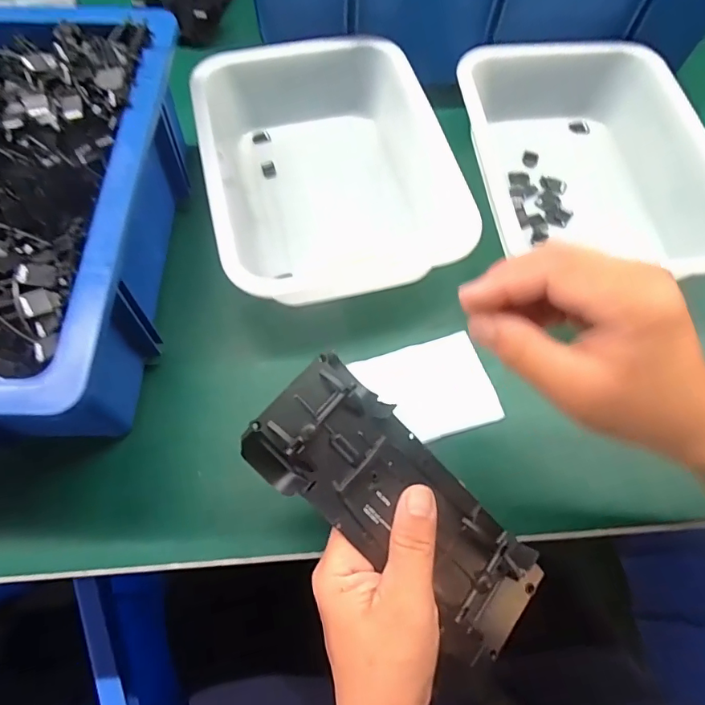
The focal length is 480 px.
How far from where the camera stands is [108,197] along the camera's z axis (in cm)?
27.8

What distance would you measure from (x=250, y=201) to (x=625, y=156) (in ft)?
1.15

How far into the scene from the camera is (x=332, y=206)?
16.71 inches

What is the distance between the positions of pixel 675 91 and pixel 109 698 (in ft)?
2.27

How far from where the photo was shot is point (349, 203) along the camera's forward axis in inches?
16.72

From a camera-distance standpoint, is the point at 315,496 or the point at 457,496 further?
the point at 457,496

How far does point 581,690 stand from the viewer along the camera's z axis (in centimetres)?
50.4

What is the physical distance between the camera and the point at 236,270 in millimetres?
326

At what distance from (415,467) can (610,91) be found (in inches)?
16.18

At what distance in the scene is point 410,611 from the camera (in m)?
0.23

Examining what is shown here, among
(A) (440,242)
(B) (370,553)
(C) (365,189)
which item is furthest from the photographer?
(C) (365,189)

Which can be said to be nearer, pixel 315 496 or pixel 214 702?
pixel 315 496

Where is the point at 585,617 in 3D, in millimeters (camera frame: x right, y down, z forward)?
(253, 288, 520)

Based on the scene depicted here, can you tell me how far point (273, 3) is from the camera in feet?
1.38

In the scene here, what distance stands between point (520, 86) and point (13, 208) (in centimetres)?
44.0

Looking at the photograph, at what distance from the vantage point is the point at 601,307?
0.641 feet

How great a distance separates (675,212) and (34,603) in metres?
0.86

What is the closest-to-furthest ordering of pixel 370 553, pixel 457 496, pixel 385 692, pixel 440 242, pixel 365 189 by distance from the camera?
pixel 385 692 → pixel 370 553 → pixel 457 496 → pixel 440 242 → pixel 365 189

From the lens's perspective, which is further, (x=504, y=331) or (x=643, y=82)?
(x=643, y=82)

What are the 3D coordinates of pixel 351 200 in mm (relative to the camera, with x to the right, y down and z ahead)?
(-1, -135, 426)

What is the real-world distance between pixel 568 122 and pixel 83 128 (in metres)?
0.43

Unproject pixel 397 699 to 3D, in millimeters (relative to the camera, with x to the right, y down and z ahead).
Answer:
(20, 159, 220)

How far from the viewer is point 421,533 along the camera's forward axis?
25.0 centimetres
